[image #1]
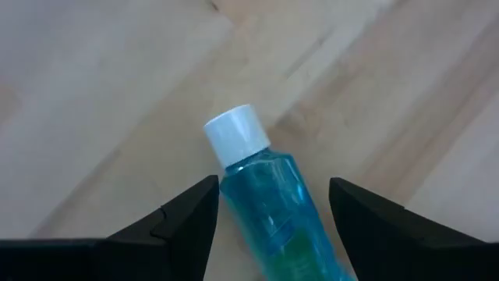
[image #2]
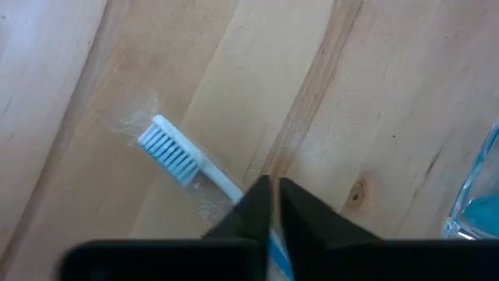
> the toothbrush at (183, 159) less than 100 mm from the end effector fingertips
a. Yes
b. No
a
